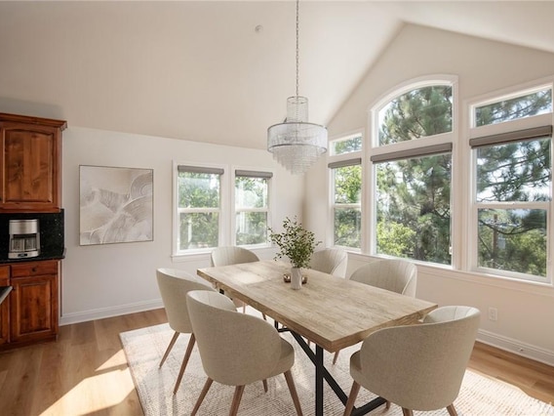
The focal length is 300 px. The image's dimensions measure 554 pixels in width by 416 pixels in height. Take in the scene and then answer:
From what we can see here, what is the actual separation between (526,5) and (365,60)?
84.4 inches

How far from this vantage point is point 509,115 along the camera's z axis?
2.88 m

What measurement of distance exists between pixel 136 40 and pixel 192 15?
63 centimetres

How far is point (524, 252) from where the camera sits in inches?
111

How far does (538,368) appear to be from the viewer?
2.52 meters

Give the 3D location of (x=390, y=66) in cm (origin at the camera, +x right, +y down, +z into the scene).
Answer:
(151, -187, 399)

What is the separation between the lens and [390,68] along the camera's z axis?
3.99m

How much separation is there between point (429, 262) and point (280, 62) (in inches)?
120

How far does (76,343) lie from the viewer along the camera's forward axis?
3.13m

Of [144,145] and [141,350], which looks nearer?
[141,350]

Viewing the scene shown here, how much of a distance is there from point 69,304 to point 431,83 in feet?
16.5

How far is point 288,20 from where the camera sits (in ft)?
10.8

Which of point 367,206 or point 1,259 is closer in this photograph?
point 1,259

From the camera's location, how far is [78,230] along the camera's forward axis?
368cm

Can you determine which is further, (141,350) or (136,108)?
(136,108)

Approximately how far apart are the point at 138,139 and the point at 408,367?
3912mm

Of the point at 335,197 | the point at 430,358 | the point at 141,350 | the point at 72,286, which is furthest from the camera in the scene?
the point at 335,197

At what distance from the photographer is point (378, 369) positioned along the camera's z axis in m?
1.51

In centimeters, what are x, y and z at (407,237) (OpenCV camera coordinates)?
(169, 38, 388)

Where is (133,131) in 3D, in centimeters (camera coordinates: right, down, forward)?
(-183, -98, 396)

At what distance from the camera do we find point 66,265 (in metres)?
3.65

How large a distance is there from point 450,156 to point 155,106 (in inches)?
140

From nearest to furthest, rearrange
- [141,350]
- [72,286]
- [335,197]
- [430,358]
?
[430,358]
[141,350]
[72,286]
[335,197]
